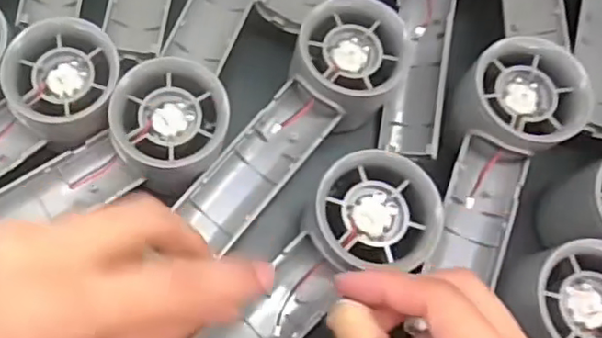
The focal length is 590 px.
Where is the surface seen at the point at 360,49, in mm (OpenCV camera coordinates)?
(29, -63, 313)

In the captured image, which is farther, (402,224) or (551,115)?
(551,115)

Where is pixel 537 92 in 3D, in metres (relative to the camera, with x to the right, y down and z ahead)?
(0.119, -0.041, 0.325)

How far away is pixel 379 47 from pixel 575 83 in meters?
0.10

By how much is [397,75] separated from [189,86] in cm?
10.6

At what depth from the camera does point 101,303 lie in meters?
0.17

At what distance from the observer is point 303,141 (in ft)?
1.05

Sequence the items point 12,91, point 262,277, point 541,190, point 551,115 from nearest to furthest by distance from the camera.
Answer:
point 262,277, point 12,91, point 551,115, point 541,190

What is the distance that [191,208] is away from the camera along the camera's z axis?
298 mm

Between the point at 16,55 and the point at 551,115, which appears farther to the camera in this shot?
the point at 551,115

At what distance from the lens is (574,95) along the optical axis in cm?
31.9

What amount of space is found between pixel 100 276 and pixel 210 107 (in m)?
0.13

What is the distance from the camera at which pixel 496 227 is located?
0.32 meters

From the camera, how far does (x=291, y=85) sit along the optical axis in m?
0.32

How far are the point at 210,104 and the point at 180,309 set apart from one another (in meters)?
0.13

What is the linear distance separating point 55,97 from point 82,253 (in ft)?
0.43

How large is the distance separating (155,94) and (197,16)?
70 millimetres

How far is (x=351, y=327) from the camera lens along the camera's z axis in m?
0.24

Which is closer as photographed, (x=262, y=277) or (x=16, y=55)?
(x=262, y=277)

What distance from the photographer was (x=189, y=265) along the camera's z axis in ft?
0.64

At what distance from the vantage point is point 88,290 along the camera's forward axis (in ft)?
0.56

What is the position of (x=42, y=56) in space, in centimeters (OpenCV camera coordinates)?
(-13.1, -5.7, 28.0)

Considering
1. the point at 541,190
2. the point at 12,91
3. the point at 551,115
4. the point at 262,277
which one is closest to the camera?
the point at 262,277
